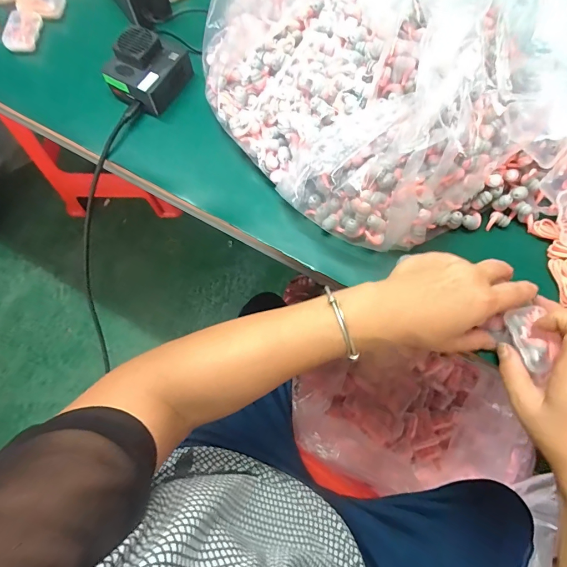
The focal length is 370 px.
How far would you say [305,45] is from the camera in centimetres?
37.2

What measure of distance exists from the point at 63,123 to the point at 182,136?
0.14 m

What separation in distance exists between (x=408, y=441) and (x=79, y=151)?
0.75m

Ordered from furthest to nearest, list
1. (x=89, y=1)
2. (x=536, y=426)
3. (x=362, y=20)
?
(x=89, y=1) → (x=362, y=20) → (x=536, y=426)

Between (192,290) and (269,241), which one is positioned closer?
(269,241)

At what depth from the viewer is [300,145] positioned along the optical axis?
343 millimetres

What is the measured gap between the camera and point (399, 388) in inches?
30.30

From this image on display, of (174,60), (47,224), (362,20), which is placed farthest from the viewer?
(47,224)

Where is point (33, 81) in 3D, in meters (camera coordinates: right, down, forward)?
(-0.288, -0.232, 0.420)

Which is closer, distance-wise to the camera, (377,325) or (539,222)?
(377,325)

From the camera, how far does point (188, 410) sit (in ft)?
0.89

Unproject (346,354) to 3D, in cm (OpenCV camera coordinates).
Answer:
(4.9, 5.5, 28.4)

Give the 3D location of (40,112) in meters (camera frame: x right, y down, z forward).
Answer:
(-0.264, -0.185, 0.396)

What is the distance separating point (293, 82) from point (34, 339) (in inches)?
42.26

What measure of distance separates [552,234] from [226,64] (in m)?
0.38

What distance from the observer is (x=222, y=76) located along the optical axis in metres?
0.38

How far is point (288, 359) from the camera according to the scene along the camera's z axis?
0.28 meters

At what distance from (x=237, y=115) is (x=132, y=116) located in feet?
0.41

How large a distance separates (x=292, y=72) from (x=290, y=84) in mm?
13

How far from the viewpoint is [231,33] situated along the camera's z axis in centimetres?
40.8

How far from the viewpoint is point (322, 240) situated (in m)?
0.38

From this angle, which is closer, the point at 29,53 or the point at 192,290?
the point at 29,53

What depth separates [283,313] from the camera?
0.30 m
